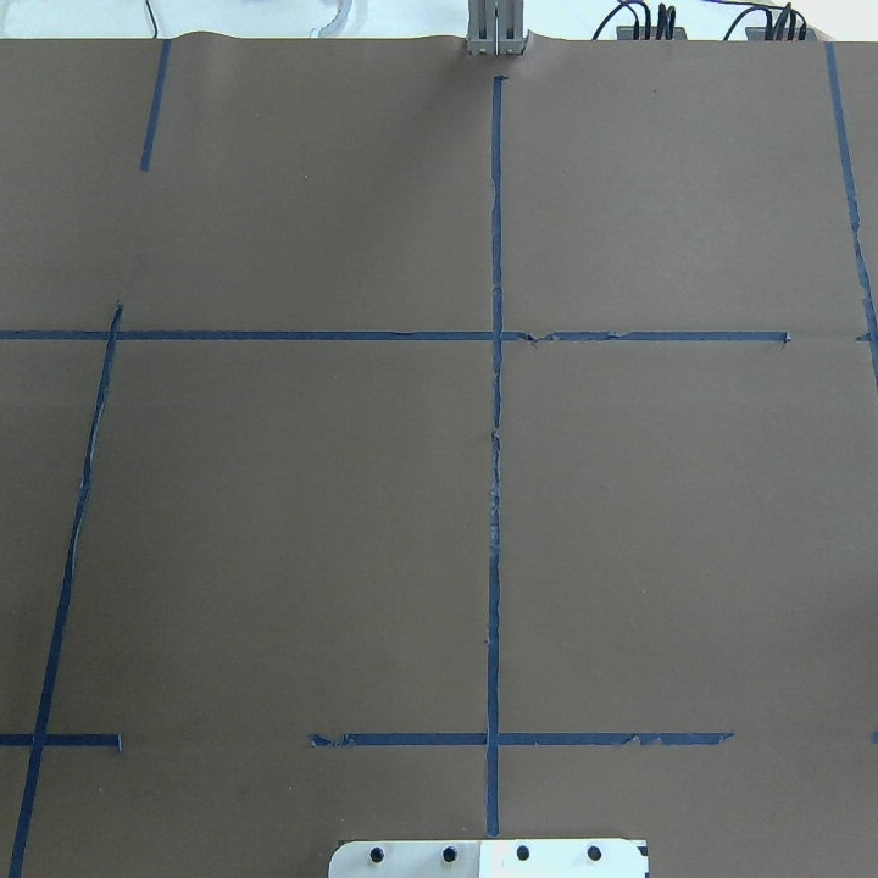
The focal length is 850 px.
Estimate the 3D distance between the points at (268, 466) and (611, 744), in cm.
42.0
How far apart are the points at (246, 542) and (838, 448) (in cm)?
59.1
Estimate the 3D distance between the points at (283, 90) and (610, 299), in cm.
47.3
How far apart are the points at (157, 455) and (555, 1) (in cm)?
83.4
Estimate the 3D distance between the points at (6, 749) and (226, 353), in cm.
41.4
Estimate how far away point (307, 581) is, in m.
0.804
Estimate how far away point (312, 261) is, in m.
0.930
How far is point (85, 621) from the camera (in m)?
0.789
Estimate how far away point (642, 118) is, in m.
1.001
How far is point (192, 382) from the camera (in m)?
0.874
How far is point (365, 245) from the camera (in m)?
0.936
